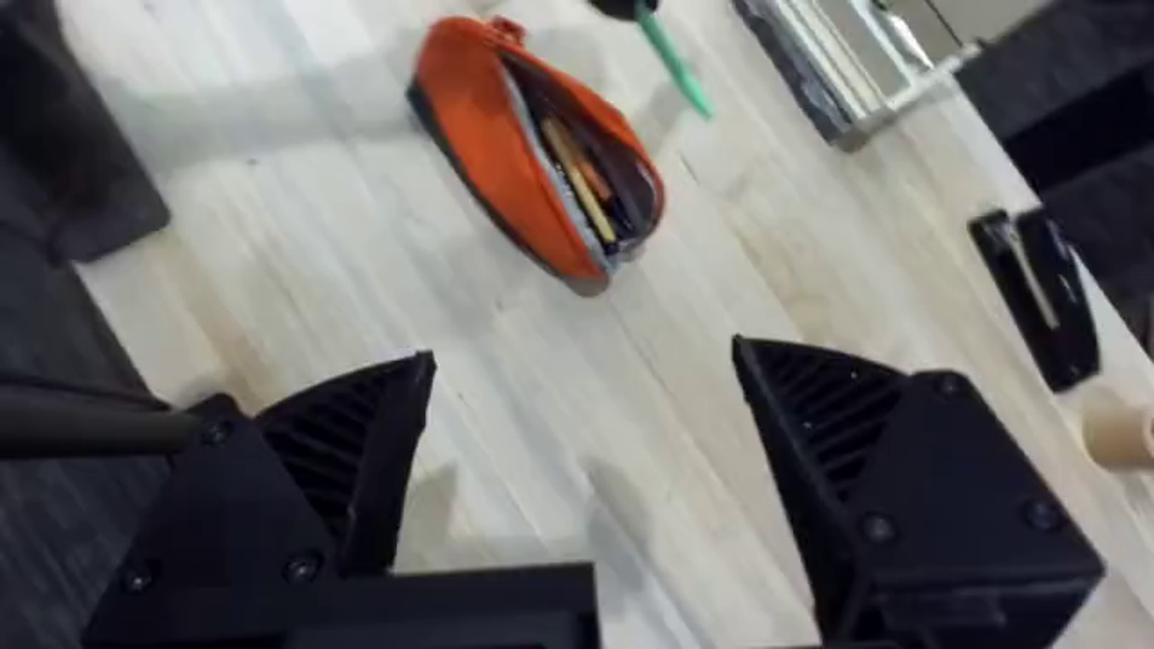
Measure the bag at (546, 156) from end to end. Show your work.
True span ≈ 22.9 cm
Edge pixels: (428, 38), (636, 245)
Apparent span = √((636 - 428)² + (245 - 38)²) = 293 px
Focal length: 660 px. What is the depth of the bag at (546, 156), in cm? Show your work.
Depth = focal length · true span / apparent span = 660 · 22.9 / 293 = 51.6 cm
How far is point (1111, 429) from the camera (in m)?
0.619
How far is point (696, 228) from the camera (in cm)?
59.3
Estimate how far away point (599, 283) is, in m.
0.558
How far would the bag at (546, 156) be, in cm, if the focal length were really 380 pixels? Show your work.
Depth = focal length · true span / apparent span = 380 · 22.9 / 293 = 29.7 cm
